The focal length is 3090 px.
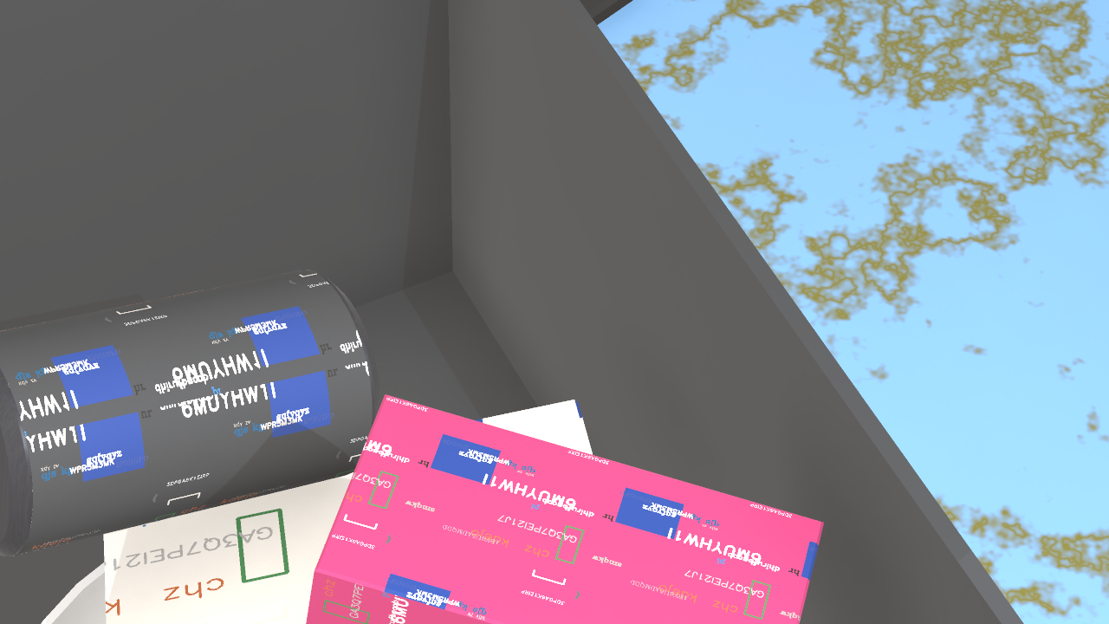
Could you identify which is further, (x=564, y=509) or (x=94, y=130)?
(x=94, y=130)

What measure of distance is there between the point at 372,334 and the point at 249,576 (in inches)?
8.54

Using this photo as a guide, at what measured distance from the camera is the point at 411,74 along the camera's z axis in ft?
3.519

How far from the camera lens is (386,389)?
112.9cm

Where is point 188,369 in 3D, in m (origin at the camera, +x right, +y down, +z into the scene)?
(-0.109, 0.017, 0.917)

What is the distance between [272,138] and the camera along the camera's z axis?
106.2 centimetres

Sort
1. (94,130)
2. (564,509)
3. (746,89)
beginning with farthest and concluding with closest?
1. (746,89)
2. (94,130)
3. (564,509)

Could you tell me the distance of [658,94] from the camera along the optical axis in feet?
4.029

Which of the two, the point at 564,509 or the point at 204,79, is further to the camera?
the point at 204,79

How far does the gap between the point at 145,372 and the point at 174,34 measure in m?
0.142

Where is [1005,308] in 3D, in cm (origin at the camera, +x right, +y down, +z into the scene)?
(16.9, -0.1, 116.1)

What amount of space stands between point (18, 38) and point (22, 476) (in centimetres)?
15.7

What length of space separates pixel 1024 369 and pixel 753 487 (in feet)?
0.753

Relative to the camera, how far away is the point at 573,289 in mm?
1039

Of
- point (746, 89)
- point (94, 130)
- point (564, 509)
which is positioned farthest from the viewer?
point (746, 89)

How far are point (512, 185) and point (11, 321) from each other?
17.9 cm

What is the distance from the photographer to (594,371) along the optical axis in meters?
1.049

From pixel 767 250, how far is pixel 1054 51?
161 mm

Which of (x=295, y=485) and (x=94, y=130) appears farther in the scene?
(x=94, y=130)

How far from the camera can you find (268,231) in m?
1.097

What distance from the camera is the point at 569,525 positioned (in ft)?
2.804

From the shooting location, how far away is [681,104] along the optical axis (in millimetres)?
1225

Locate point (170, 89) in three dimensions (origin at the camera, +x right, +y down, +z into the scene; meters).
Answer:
(-0.127, -0.073, 1.021)
